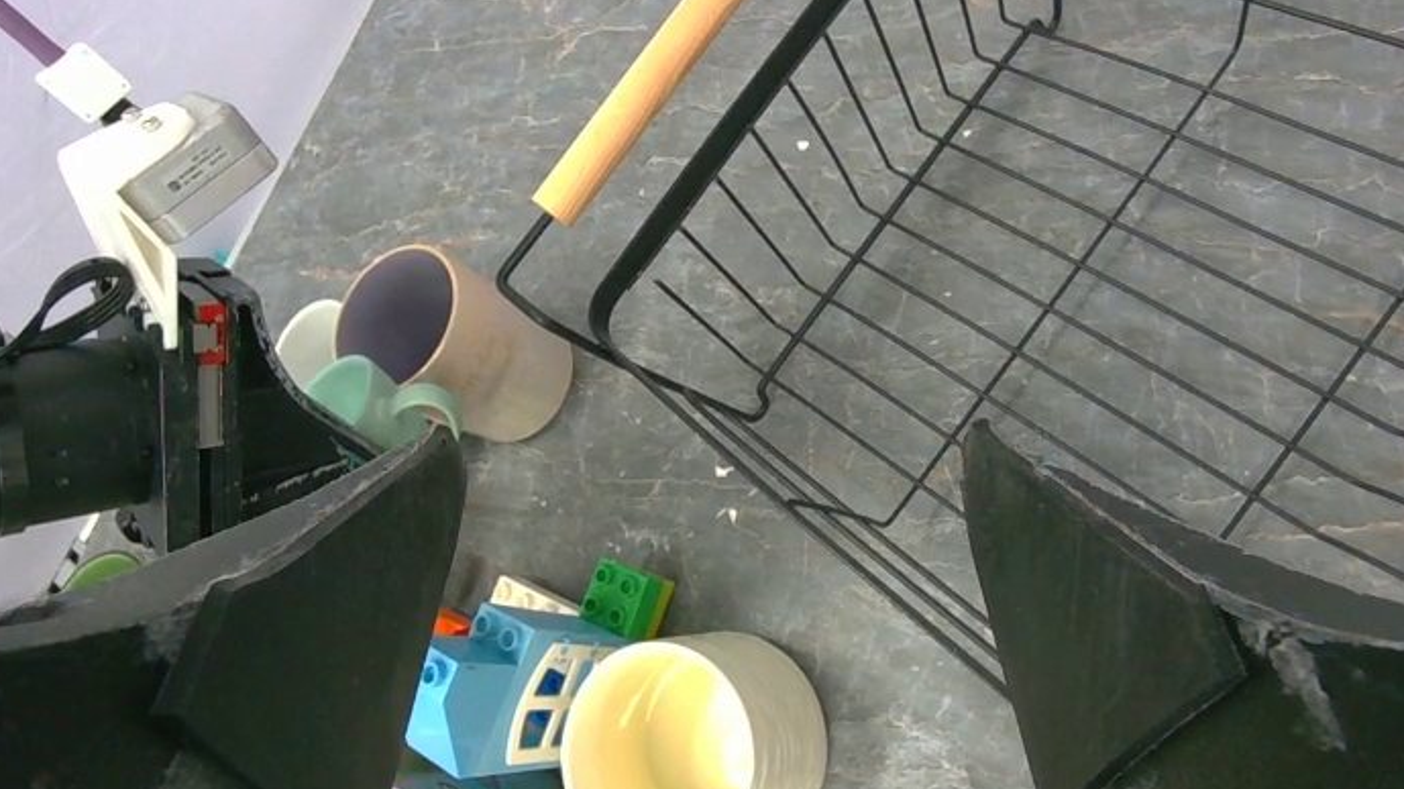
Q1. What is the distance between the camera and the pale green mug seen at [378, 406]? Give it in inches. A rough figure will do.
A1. Approx. 15in.

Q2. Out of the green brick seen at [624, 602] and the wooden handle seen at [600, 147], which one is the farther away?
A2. The green brick.

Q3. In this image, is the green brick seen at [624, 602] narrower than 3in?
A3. Yes.

